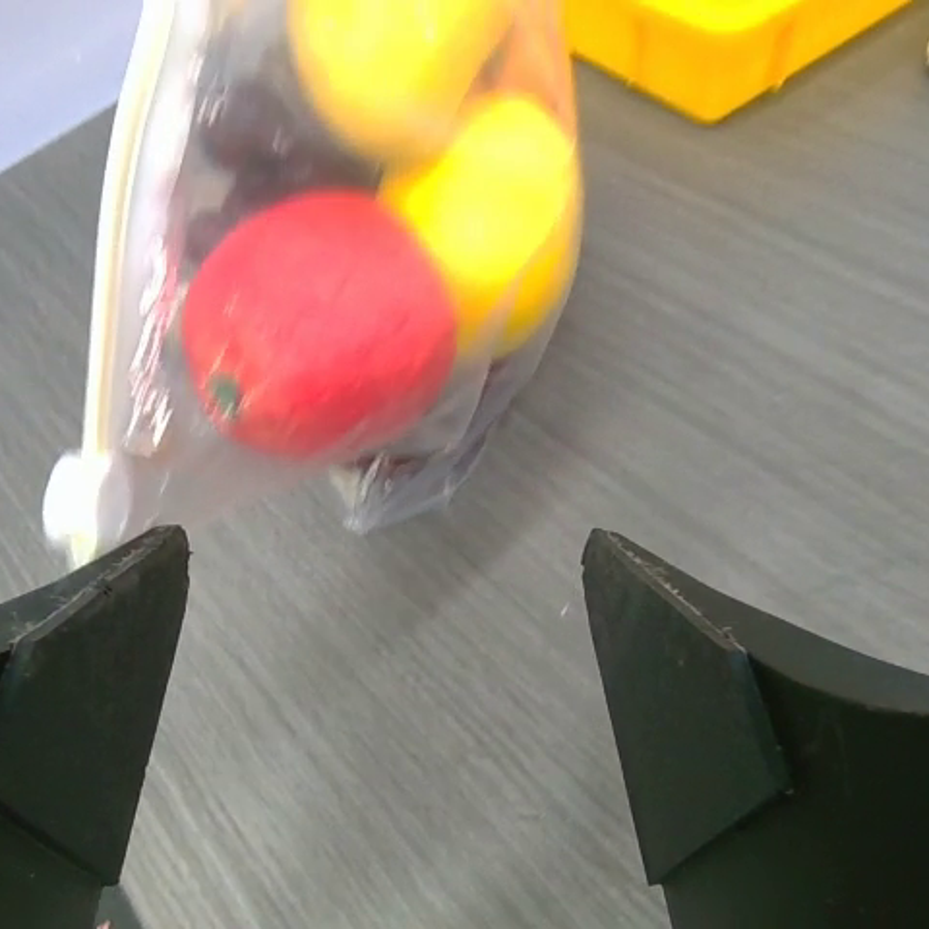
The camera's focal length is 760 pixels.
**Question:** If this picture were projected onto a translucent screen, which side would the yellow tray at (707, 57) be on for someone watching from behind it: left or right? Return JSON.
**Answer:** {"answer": "left"}

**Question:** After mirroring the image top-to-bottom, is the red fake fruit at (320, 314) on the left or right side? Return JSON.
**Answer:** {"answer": "left"}

